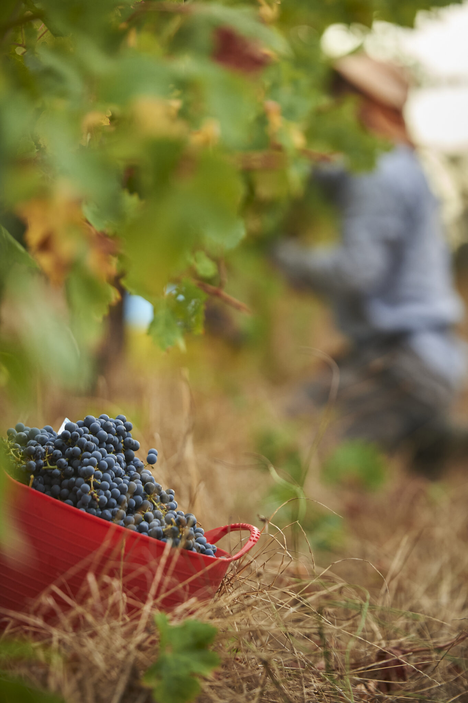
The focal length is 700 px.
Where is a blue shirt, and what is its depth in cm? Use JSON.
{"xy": [388, 261], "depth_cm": 230.3}
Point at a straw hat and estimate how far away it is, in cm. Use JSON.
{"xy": [375, 79], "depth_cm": 207.4}
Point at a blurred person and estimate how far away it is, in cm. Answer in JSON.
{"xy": [386, 283], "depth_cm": 232.4}
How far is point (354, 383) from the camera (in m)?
2.31
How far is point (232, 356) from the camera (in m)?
2.47
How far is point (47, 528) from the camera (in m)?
0.98
